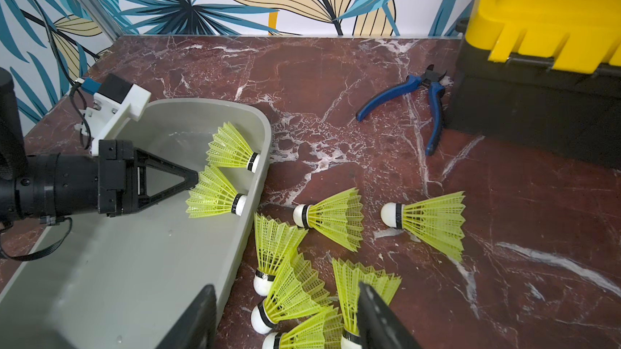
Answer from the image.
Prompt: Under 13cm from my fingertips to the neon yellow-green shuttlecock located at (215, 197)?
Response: no

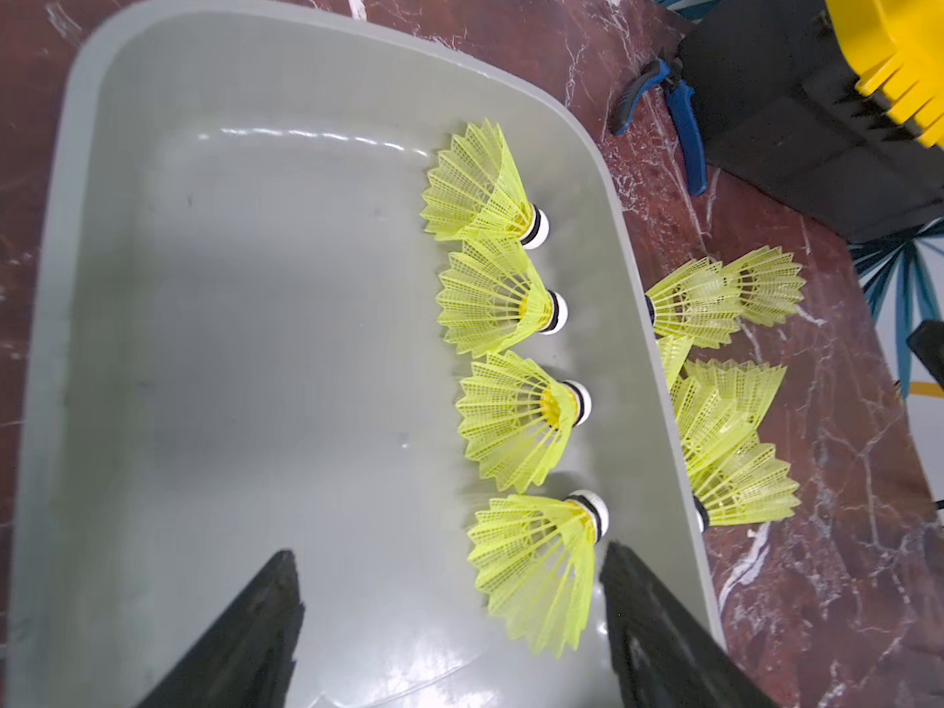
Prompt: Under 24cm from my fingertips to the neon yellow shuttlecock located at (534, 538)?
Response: yes

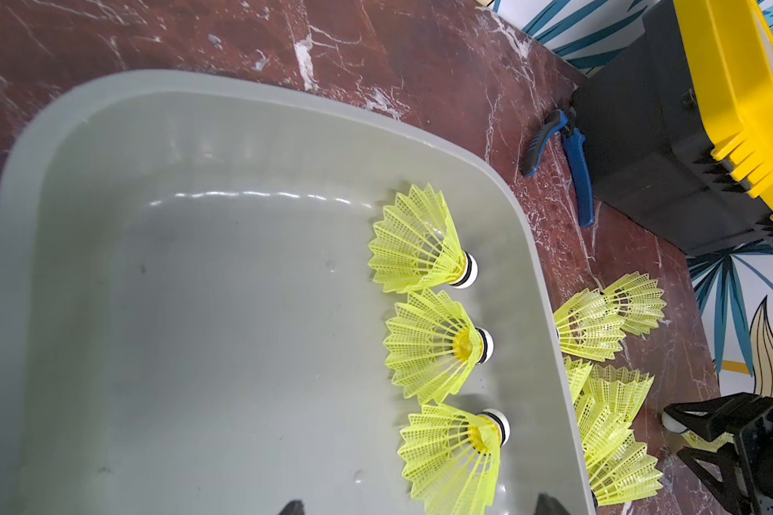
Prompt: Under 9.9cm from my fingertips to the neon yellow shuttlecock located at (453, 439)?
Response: no

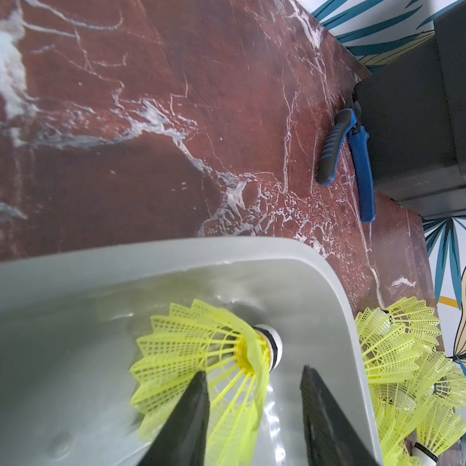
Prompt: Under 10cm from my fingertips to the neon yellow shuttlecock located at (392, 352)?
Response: no

